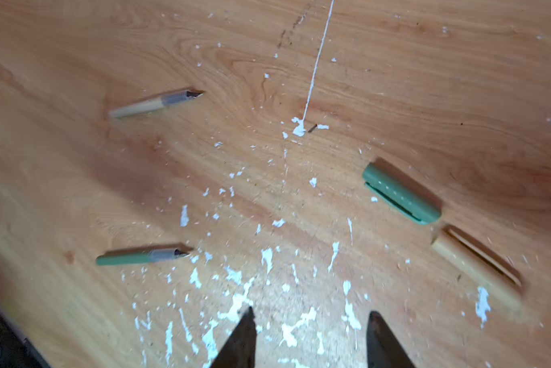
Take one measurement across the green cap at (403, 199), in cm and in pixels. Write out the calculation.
Physical span ≈ 5.7 cm
Edge pixels: (363, 172), (434, 220)
Span in the image = √((434 − 363)² + (220 − 172)²) = 86 px
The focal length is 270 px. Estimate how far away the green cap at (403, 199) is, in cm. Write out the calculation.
Depth = focal length × physical span ÷ span in the image = 270 × 5.7 ÷ 86 = 17.9 cm
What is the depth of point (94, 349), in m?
0.293
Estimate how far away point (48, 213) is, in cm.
33.8
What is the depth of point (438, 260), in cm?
18.9
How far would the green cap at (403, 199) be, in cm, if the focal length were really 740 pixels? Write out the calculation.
Depth = focal length × physical span ÷ span in the image = 740 × 5.7 ÷ 86 = 49.0 cm
